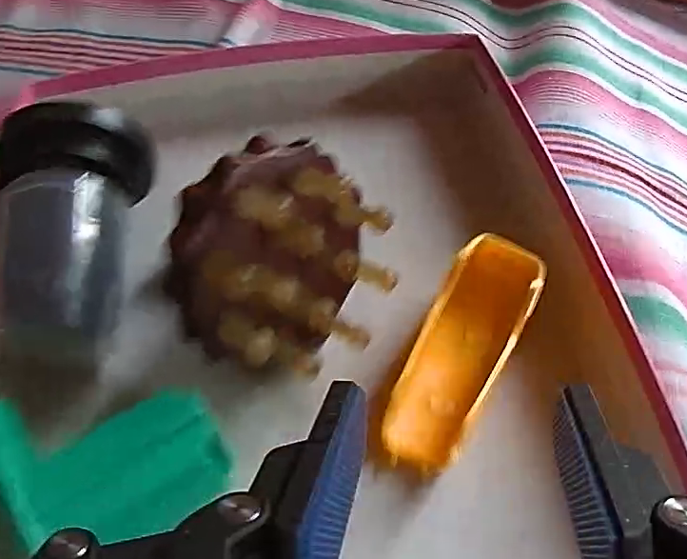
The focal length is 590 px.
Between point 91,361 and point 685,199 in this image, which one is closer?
point 91,361

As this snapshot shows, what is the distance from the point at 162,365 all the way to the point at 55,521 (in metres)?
0.064

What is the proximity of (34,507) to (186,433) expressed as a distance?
42mm

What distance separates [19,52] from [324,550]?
277mm

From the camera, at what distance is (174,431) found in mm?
126

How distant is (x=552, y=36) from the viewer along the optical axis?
257 millimetres

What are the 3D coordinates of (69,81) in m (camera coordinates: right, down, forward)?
(-0.106, -0.071, 0.195)

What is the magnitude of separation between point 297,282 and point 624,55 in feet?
0.744

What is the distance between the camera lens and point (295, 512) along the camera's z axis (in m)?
0.081

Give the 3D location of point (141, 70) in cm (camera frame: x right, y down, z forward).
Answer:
(-7.8, -7.5, 20.0)

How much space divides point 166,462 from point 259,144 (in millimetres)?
78

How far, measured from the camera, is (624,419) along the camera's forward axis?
149 millimetres

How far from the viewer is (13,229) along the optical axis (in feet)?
0.474

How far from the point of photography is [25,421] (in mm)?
156

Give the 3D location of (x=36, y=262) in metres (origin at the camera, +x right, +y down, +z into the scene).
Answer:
(-0.082, -0.003, 0.141)

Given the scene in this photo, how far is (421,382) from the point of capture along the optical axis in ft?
0.507

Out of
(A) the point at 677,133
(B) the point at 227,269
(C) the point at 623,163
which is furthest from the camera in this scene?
(A) the point at 677,133

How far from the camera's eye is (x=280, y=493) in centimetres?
8.7

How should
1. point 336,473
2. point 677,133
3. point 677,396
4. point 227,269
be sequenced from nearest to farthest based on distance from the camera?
1. point 336,473
2. point 227,269
3. point 677,396
4. point 677,133

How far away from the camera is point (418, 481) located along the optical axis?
153 mm

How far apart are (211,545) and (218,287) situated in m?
0.072

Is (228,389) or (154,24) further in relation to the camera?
(154,24)

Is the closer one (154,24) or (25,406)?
(25,406)
